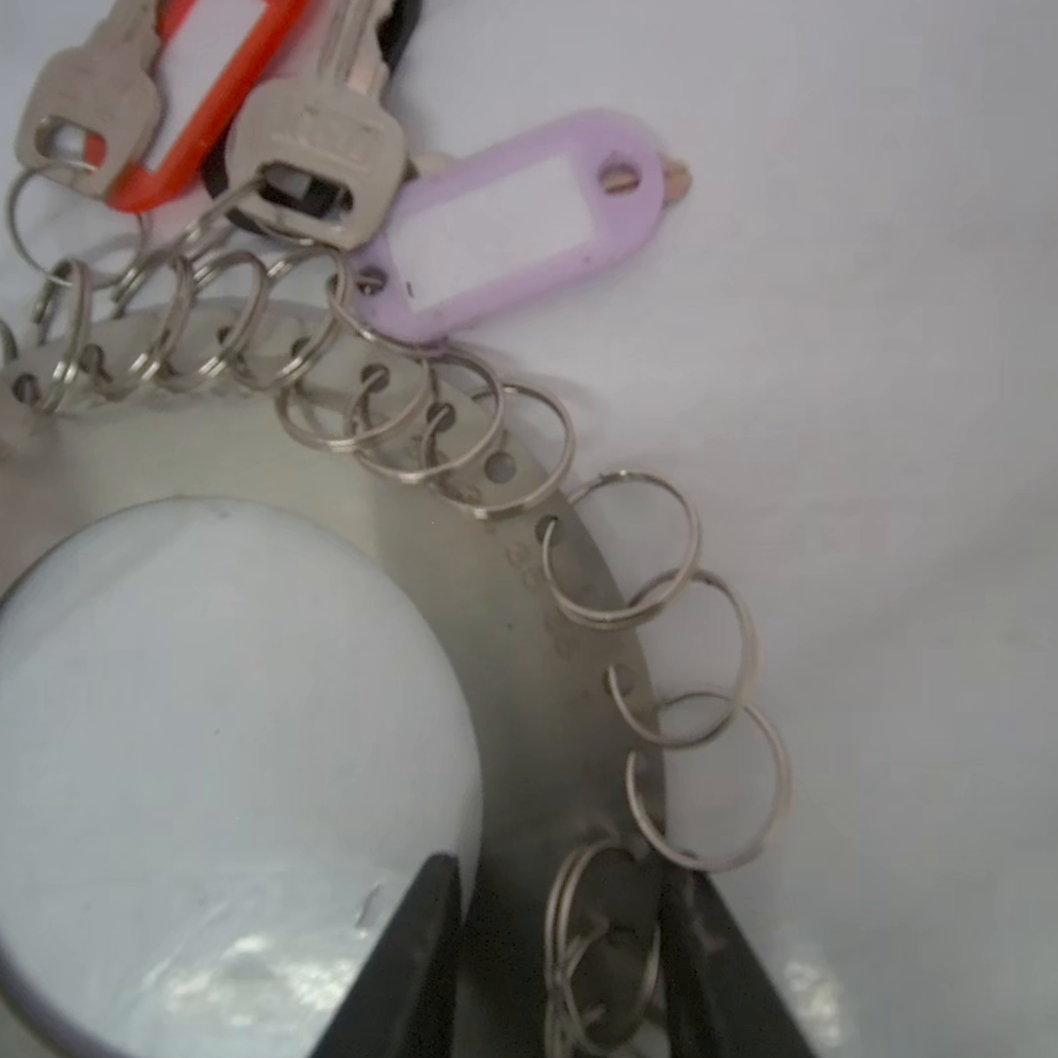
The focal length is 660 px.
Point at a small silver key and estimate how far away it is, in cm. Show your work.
Pixel: (94, 90)
Endpoints: (66, 50), (161, 94)
Span in the image = √((161 - 66)² + (94 - 50)²) = 105 px
True span ≈ 1.7 cm
Depth = focal length × true span / span in the image = 660 × 1.7 / 105 = 10.7 cm
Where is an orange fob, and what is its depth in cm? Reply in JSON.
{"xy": [237, 4], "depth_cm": 10.1}
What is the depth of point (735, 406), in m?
0.099
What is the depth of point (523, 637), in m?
0.098
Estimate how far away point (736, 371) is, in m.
0.099
